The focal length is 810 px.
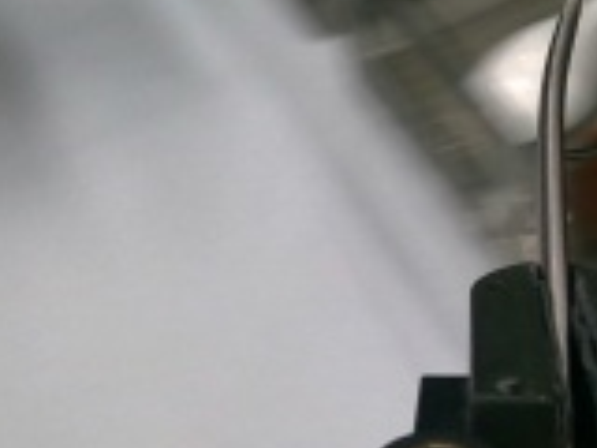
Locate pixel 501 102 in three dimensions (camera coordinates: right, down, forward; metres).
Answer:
(0.073, -0.044, 0.285)

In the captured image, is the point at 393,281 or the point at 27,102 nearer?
the point at 393,281

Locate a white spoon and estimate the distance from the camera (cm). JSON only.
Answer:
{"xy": [520, 80], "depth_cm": 28.3}

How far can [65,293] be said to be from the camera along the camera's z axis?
29.7 centimetres

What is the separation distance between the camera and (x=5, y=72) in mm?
391

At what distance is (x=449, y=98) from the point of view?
22.6cm

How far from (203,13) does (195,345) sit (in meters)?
0.179

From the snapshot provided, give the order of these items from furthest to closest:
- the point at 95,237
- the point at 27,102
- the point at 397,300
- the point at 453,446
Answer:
the point at 27,102 → the point at 95,237 → the point at 397,300 → the point at 453,446

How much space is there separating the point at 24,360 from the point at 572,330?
227 millimetres

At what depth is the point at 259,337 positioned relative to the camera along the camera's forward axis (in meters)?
0.262

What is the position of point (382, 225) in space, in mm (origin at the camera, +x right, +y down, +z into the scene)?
(29, 1, 278)

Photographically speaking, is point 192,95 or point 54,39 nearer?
point 192,95

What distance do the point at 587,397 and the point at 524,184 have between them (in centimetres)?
12.8

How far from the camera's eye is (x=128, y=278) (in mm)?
293

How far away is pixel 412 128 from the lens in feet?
0.906

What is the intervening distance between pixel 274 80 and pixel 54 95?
0.096 meters

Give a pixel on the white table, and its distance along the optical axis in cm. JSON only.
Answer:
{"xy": [16, 382], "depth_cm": 27.7}

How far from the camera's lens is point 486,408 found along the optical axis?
72mm

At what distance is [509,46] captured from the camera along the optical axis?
0.962 feet
